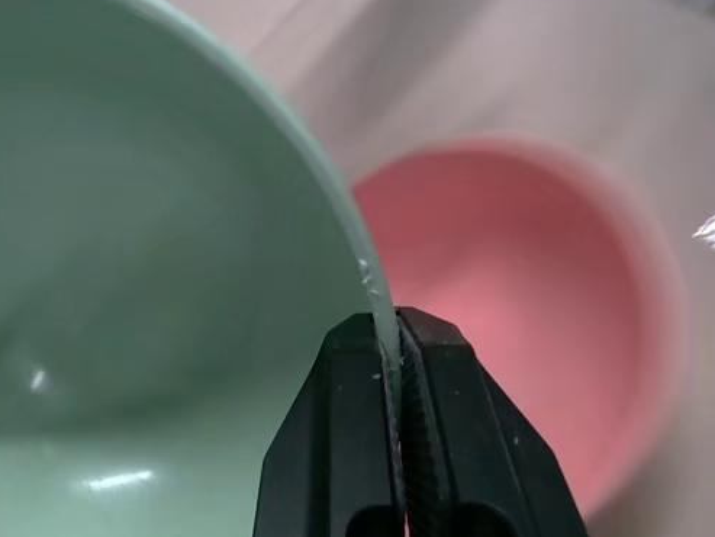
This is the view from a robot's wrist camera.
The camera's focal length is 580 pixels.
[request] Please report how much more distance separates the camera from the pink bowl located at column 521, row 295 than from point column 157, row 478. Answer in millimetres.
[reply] approximately 87 mm
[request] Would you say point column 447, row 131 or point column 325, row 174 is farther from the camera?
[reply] point column 447, row 131
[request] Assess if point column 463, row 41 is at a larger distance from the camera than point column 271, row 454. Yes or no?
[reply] yes
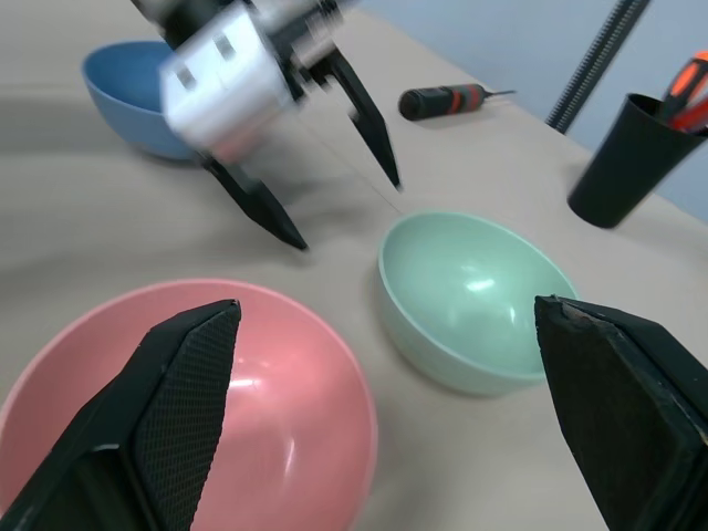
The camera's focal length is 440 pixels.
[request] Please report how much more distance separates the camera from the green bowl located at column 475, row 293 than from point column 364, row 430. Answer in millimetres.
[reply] approximately 133 mm
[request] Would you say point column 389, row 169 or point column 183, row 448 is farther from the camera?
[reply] point column 389, row 169
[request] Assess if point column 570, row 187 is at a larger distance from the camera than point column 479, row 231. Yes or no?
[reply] yes
